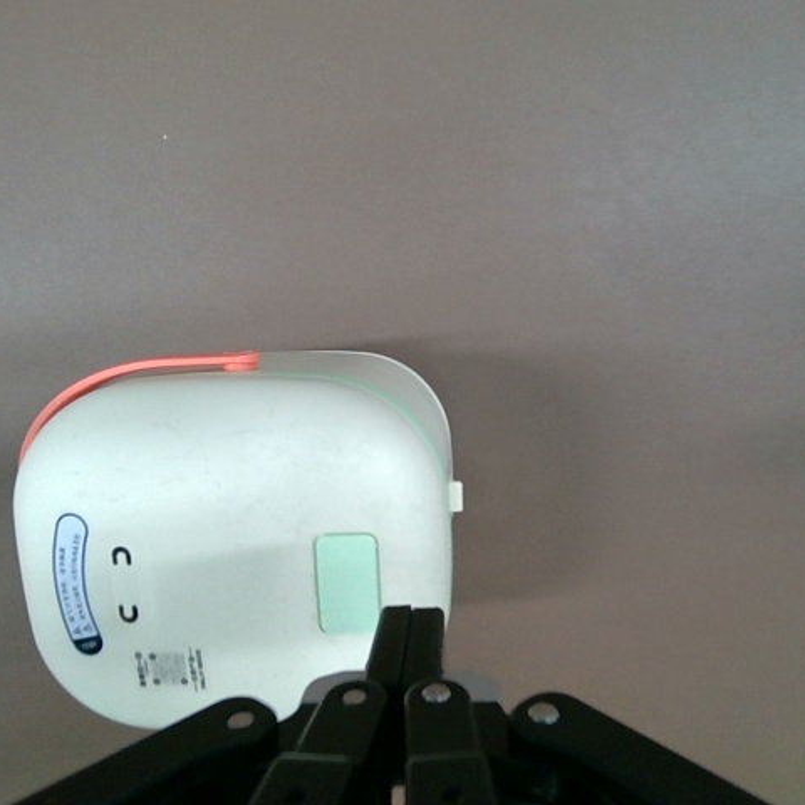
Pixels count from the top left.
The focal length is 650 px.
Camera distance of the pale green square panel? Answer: 27.6 cm
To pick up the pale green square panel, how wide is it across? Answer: 2.6 cm
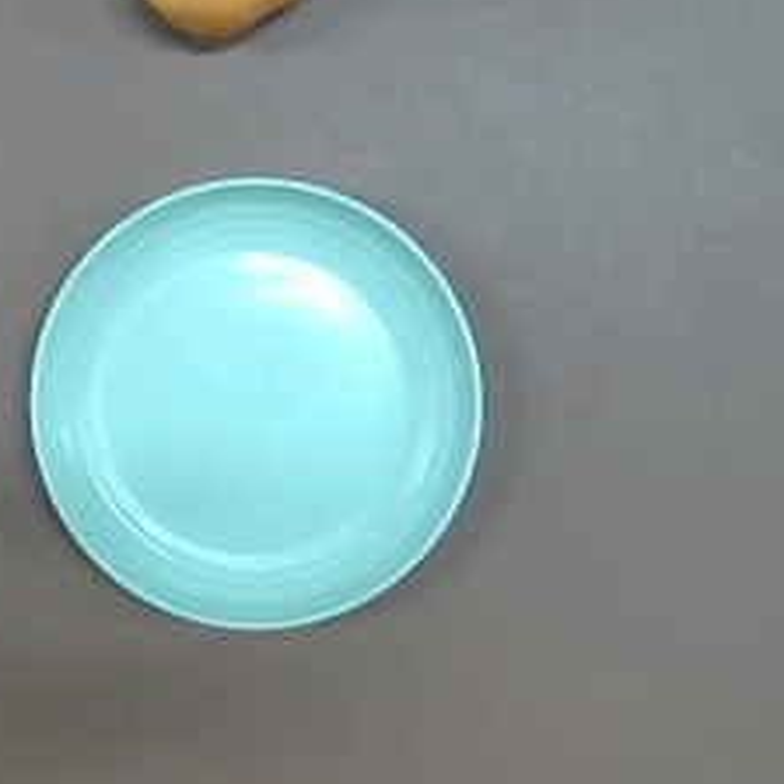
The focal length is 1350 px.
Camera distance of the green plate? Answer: 60.6 cm
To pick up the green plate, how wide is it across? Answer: 20.0 cm
